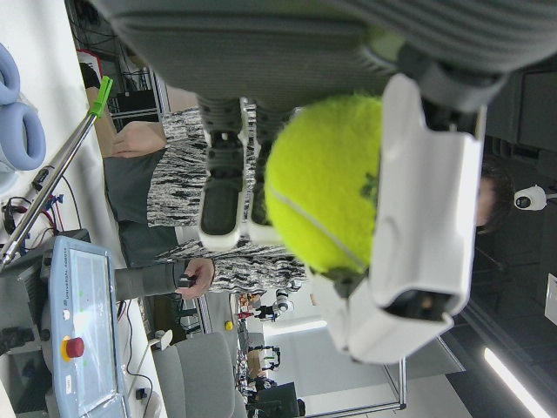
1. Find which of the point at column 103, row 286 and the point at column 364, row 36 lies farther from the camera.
The point at column 103, row 286
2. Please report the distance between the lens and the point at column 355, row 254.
10.4 cm
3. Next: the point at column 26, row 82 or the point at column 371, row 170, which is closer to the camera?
The point at column 371, row 170
